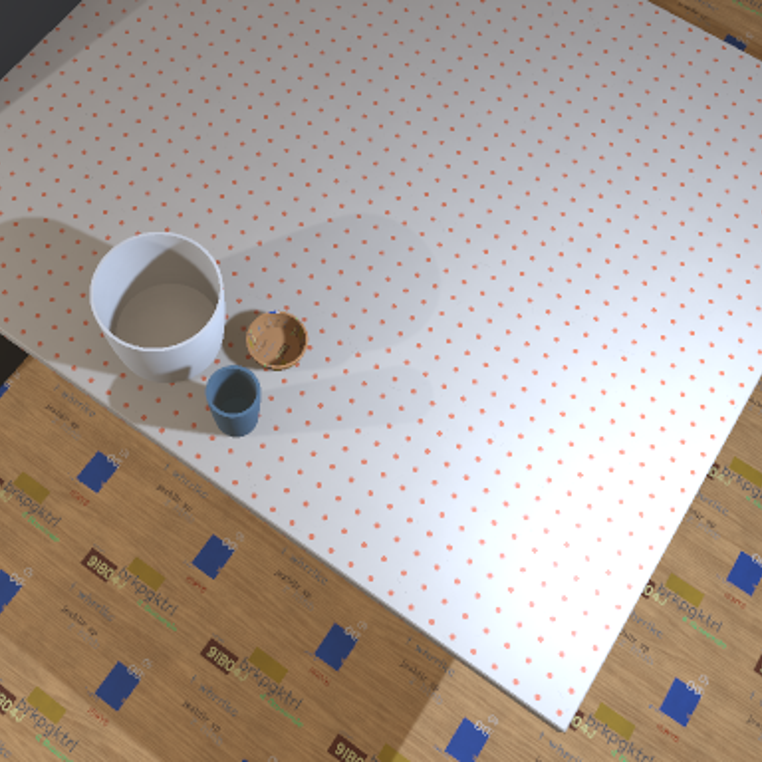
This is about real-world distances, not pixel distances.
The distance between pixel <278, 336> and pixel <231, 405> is 10.6 centimeters.
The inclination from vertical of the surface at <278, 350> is 90 deg.
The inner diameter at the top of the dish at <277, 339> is 6.7 centimeters.
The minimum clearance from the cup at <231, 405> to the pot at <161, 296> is 3.5 centimeters.
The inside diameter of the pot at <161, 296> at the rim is 13.7 centimeters.
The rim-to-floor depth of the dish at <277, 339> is 2.7 centimeters.
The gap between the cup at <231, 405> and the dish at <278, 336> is 3.5 centimeters.
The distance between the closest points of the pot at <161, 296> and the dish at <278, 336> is 2.7 centimeters.
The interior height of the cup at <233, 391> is 8.6 centimeters.
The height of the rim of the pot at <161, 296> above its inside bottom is 11.0 centimeters.
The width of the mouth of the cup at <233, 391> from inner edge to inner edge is 5.2 centimeters.
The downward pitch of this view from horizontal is 69 deg.
